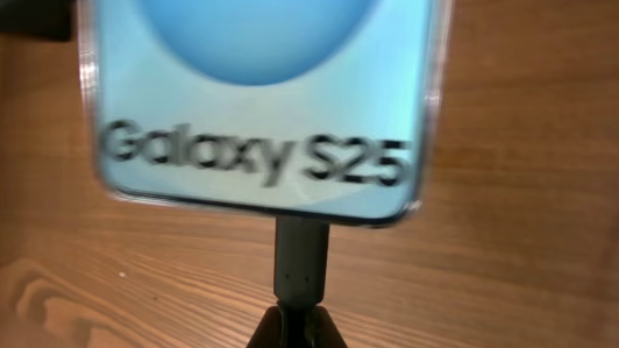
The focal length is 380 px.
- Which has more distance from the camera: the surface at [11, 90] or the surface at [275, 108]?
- It's the surface at [11, 90].
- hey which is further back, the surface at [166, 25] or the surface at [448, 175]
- I'd go with the surface at [448, 175].
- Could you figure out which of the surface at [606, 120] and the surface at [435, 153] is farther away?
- Probably the surface at [435, 153].
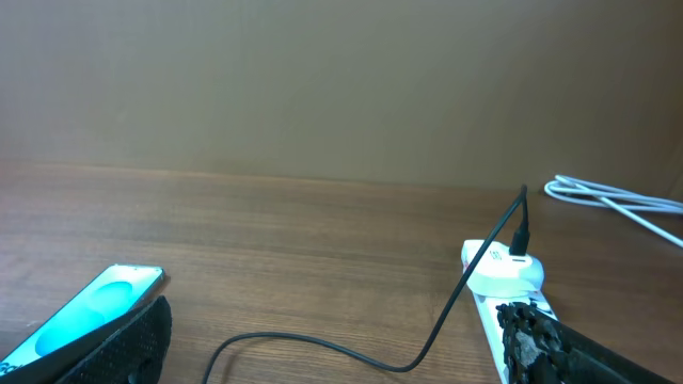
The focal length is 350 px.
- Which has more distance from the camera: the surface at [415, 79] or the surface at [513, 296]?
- It's the surface at [415, 79].
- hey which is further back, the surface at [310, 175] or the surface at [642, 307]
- I'd go with the surface at [310, 175].
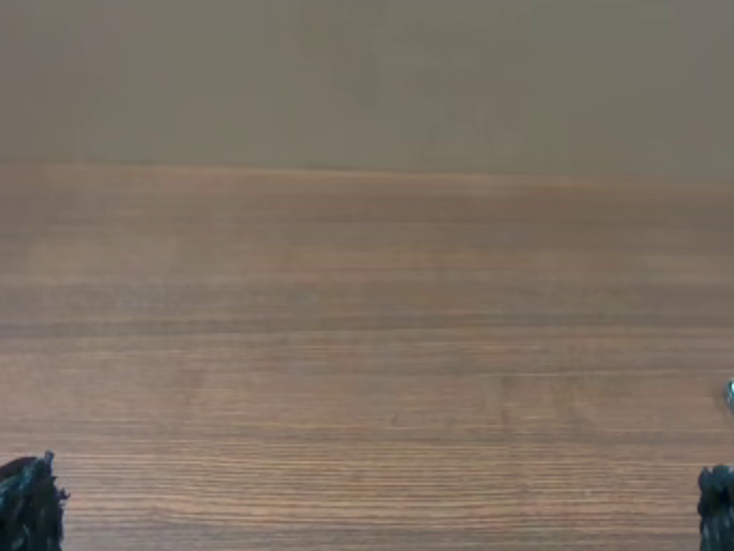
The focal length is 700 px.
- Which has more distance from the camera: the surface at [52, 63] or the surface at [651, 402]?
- It's the surface at [52, 63].
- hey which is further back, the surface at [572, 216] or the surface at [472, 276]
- I'd go with the surface at [572, 216].
